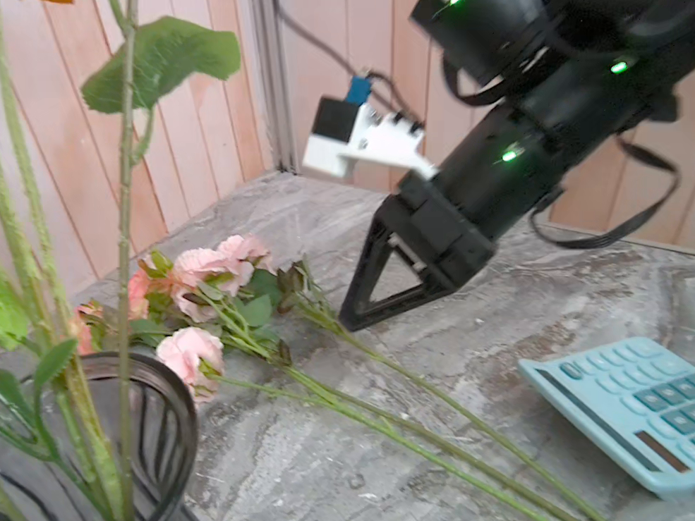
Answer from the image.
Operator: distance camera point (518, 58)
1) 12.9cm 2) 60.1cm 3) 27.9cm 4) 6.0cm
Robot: 3)
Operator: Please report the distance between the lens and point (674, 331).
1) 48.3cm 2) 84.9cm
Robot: 1)
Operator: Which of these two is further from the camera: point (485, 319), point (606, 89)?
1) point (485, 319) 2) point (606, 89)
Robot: 1)
